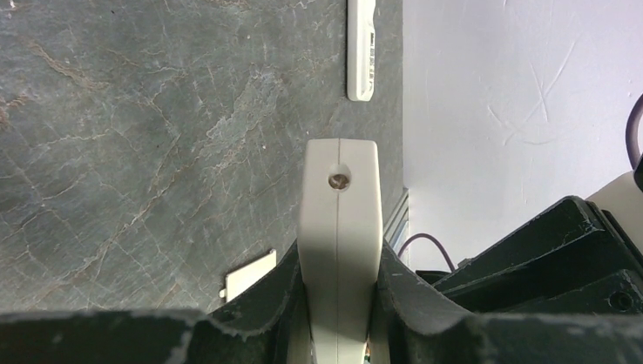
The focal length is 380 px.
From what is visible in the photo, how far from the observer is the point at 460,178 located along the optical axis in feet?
2.400

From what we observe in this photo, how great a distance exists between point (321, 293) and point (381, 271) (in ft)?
0.059

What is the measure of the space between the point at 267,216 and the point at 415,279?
0.209 metres

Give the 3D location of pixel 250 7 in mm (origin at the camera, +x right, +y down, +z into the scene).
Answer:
(-46, -115, 255)

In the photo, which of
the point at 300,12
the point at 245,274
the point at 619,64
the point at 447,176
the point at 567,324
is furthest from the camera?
the point at 447,176

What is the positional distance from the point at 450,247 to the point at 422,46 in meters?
0.418

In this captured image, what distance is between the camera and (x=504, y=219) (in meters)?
0.724

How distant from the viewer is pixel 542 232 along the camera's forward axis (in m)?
0.178

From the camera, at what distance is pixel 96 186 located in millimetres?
167

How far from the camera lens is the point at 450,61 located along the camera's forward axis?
2.171ft

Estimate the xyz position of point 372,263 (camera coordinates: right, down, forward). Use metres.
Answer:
(0.013, 0.021, 0.094)

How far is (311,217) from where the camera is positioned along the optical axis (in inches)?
3.63

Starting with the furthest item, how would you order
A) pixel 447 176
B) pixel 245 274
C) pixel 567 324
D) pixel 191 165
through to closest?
pixel 447 176 → pixel 245 274 → pixel 191 165 → pixel 567 324

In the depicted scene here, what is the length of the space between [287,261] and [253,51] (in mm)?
193

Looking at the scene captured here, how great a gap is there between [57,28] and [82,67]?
15 millimetres

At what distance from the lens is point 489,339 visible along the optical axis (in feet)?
0.111

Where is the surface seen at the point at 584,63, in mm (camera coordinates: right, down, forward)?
(424, -193, 582)

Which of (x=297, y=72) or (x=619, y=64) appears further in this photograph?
(x=619, y=64)

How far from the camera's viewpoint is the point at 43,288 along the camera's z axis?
15.1 centimetres

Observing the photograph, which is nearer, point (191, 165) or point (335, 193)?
point (335, 193)

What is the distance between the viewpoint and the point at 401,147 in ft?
2.294

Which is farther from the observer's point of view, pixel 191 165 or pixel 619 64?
pixel 619 64

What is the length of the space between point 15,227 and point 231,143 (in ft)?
0.415
